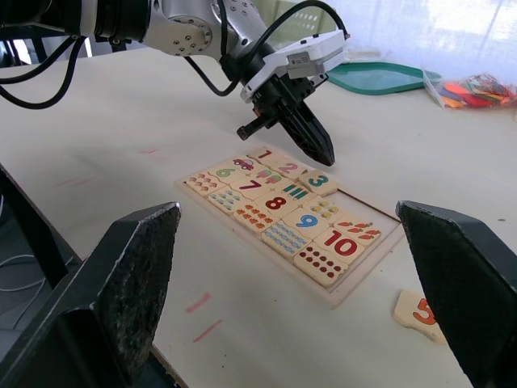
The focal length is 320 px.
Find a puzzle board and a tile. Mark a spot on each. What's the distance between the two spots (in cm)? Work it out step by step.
Puzzle board: pixel (284, 205), depth ~ 30.1 cm
Tile: pixel (333, 240), depth ~ 26.7 cm
Offset across the image ~ 4.7 cm
Depth offset = 30.1 - 26.7 = 3.4 cm
Total distance = sqrt(offset across the image**2 + depth offset**2) = sqrt(4.7**2 + 3.4**2) = 5.8 cm
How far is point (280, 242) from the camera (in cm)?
26.1
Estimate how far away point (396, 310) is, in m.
0.216
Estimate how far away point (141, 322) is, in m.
0.071
